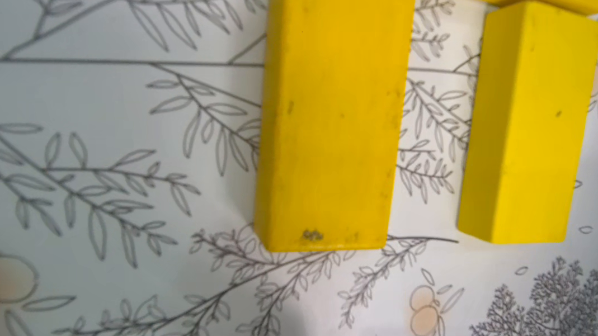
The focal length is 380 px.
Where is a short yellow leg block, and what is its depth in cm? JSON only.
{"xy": [539, 42], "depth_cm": 9.8}
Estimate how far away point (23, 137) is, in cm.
7.1
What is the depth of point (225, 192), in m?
0.088
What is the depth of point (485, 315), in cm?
12.7
